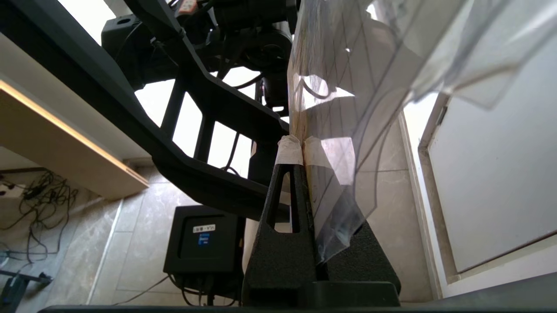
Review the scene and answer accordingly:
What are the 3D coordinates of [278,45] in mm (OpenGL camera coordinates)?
(-3, 188, -475)

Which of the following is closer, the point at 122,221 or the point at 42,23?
the point at 42,23

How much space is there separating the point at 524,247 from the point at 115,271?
62.77 inches

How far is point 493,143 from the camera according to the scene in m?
0.640

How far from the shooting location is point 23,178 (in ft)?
6.449

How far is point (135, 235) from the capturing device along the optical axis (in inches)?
57.20

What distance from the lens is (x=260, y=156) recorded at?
0.902 feet

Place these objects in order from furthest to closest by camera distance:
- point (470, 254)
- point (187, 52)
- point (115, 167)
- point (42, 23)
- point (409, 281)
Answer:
point (115, 167), point (409, 281), point (470, 254), point (187, 52), point (42, 23)

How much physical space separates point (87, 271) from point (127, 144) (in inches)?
26.57

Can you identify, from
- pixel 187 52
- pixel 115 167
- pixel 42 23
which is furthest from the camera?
pixel 115 167

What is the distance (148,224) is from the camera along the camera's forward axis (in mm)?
1468

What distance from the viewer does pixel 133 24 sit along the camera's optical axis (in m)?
0.472

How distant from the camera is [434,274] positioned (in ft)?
3.281

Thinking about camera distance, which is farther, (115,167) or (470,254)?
(115,167)

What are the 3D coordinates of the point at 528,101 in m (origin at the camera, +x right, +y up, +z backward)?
(0.459, 0.101, -0.510)

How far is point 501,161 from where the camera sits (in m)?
0.617

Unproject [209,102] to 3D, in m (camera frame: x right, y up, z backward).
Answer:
(-0.060, 0.046, -0.240)

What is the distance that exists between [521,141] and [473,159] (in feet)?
0.703

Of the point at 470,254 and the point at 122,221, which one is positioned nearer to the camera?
the point at 470,254

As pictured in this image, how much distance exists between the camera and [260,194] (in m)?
0.208

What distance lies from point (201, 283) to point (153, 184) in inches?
51.11

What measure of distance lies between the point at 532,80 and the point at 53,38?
26.41 inches

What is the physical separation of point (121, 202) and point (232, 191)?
166.8 centimetres
